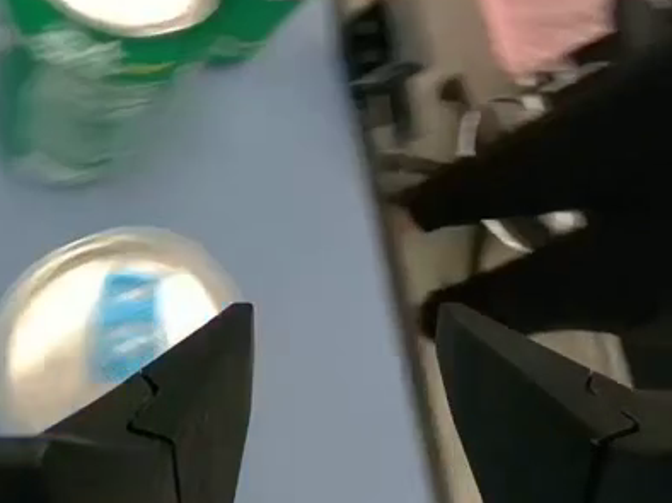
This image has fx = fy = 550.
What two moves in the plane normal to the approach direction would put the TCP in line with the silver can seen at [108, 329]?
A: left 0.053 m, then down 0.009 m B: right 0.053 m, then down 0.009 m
A
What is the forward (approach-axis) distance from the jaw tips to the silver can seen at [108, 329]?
0.014 m
